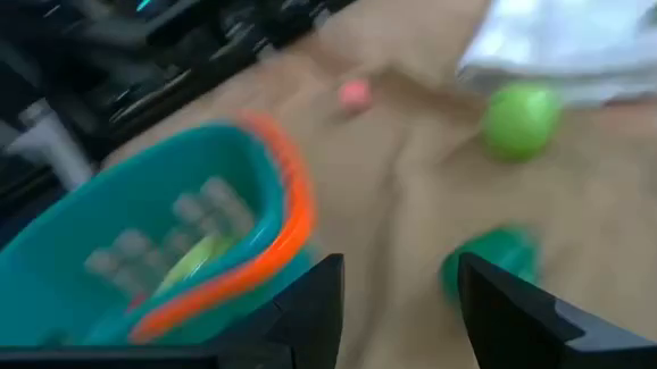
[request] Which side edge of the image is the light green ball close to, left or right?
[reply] right
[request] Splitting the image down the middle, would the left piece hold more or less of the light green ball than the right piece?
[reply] less
